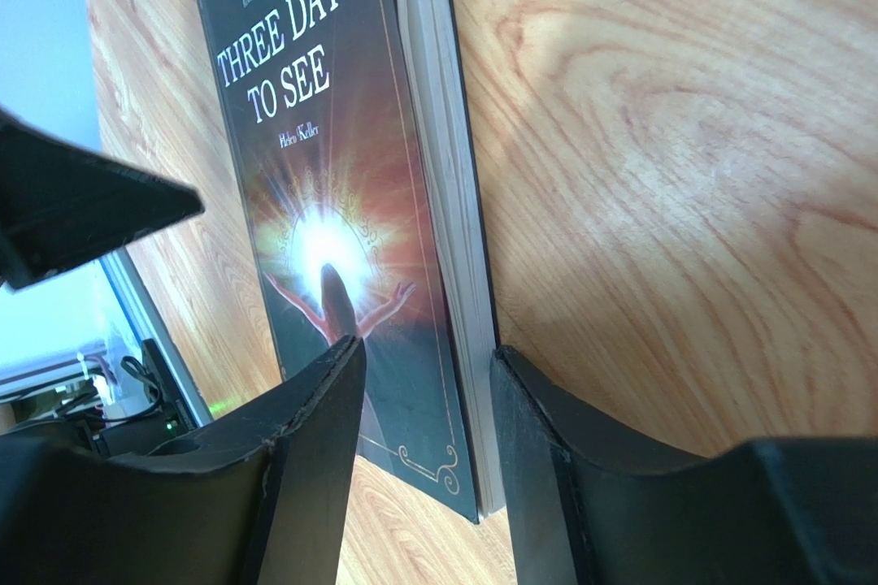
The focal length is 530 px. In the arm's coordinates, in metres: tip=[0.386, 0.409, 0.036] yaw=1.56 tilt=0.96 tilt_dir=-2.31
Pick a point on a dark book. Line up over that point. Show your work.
Dark book: at (365, 222)
Spot straight below the gripper: (439, 345)
Offset right in the image: about -0.033 m
Offset up in the image: about 0.033 m
Image right, in the arm's axes = (cos(yaw), sin(yaw)) = (cos(1.56), sin(1.56)) = (0.011, 1.000)
Image up, in the arm's axes = (-sin(yaw), cos(yaw)) = (-1.000, 0.011)
Move = offset right * image right + offset up * image up = -0.033 * (0.011, 1.000) + 0.033 * (-1.000, 0.011) = (-0.033, -0.033) m
Target = tip + move = (0.386, 0.409) + (-0.033, -0.033) = (0.353, 0.376) m
Length of the move = sqrt((-0.033)^2 + (-0.033)^2) = 0.047 m
Lined up before moving (within 0.02 m)? 0.047 >= 0.02, so no
